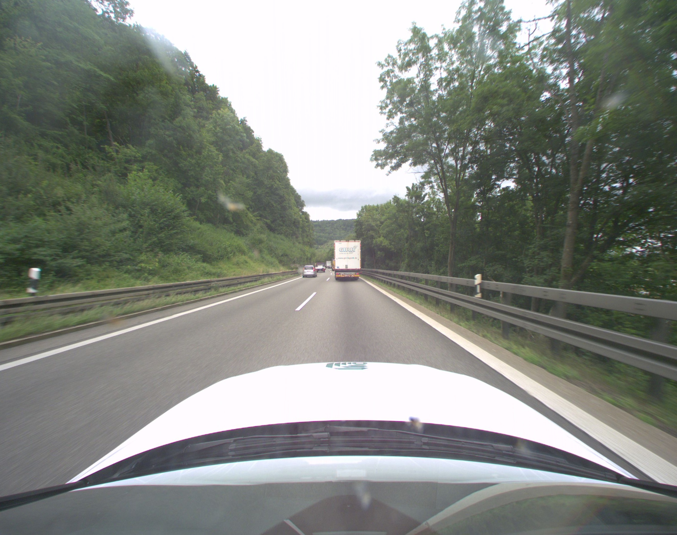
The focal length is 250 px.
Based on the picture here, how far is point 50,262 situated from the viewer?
31.7 feet

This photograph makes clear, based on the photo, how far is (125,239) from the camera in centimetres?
1318

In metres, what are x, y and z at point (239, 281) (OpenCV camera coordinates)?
(-7.01, 1.06, 17.08)

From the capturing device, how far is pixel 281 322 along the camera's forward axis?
6764mm

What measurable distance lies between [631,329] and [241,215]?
42.9 meters

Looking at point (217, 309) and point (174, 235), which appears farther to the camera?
point (174, 235)

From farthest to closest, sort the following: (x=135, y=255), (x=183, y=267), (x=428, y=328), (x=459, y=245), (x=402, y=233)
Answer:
(x=402, y=233), (x=459, y=245), (x=183, y=267), (x=135, y=255), (x=428, y=328)

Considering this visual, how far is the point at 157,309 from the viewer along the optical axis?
8846 mm

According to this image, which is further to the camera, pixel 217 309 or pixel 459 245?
pixel 459 245

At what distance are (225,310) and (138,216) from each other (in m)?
12.1

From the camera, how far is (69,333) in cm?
579

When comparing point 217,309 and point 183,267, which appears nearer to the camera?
point 217,309

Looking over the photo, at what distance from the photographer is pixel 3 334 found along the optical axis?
16.4ft

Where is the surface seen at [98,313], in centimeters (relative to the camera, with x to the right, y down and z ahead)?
(-670, 130, 694)

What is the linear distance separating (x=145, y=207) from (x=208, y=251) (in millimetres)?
5348

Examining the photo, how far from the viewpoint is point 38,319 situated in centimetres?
567

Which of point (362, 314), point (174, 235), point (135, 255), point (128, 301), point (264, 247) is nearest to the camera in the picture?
point (362, 314)

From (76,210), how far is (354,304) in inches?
564

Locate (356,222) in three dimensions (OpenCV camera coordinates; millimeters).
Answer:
(2967, -9489, 55728)

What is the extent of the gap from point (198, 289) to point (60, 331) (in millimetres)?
6636

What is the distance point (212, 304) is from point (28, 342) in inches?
200

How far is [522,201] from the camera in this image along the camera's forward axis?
56.0 ft

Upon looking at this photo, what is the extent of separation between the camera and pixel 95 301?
7602 millimetres
